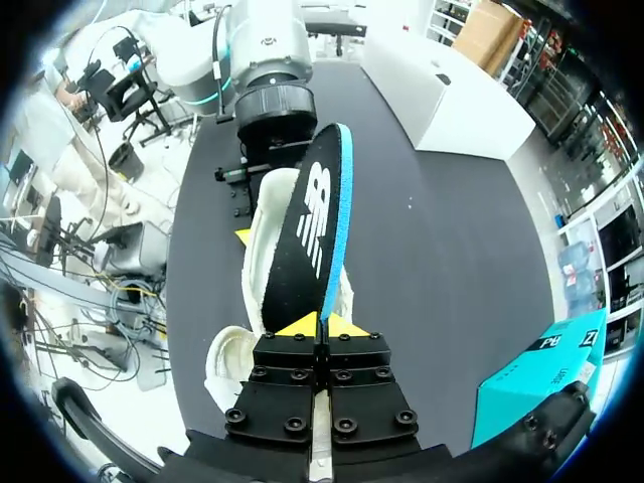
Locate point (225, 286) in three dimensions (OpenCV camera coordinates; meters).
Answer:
(-0.116, 0.060, 0.234)

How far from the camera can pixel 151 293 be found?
2.415 ft

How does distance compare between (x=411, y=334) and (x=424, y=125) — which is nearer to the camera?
(x=411, y=334)

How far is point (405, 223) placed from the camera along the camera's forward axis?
277mm

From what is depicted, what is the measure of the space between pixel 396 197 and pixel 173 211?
4.335 feet

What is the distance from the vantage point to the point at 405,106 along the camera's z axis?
1.062ft

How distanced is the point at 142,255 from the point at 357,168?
3.037 feet

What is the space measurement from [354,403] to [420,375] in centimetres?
21.6

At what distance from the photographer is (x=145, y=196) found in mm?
1130

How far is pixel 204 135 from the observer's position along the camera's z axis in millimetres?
332

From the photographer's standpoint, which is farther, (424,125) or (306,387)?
(424,125)

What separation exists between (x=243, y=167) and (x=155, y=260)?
0.908 metres

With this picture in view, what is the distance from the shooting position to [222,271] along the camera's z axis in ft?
0.789

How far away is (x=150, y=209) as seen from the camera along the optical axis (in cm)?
109.3

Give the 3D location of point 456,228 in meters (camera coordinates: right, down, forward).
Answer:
(0.205, -0.012, 0.280)

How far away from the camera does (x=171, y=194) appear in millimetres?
1146

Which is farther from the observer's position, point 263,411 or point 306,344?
point 306,344

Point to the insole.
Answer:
(313, 220)
